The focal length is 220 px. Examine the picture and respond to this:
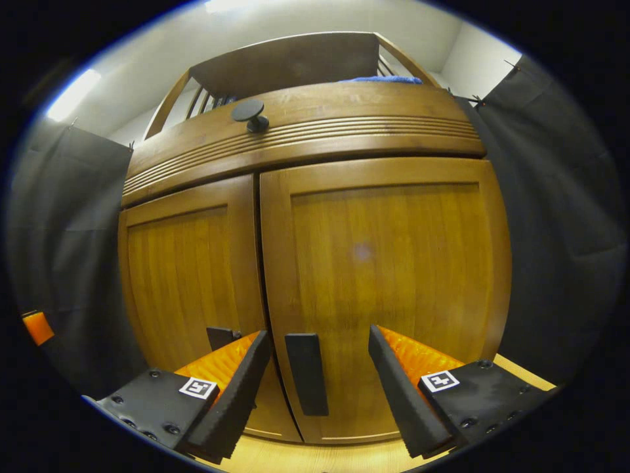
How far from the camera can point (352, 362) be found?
0.173m

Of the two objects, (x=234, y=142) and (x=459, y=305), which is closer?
(x=459, y=305)

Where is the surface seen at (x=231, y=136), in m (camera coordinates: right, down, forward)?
(-0.100, -0.138, 0.214)

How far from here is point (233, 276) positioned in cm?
19.7

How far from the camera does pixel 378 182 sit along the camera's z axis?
0.179 metres

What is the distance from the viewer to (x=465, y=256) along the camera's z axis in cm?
16.3

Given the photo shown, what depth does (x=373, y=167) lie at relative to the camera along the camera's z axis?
0.181 metres

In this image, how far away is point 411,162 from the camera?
6.89 inches

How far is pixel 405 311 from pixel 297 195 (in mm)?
158

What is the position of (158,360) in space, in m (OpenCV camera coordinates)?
(-0.262, 0.232, 0.214)

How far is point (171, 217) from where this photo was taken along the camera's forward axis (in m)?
0.214

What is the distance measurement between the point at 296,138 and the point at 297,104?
6.6 cm

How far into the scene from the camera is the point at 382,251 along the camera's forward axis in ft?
0.580

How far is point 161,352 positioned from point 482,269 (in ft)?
1.466

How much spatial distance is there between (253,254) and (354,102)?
0.744ft

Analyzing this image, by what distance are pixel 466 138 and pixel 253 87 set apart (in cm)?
60.7

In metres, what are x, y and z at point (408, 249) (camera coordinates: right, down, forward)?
(0.083, 0.012, 0.173)

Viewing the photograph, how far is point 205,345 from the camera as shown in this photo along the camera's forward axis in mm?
198

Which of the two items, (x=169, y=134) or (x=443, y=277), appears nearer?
(x=443, y=277)

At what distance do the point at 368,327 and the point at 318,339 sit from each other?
48mm
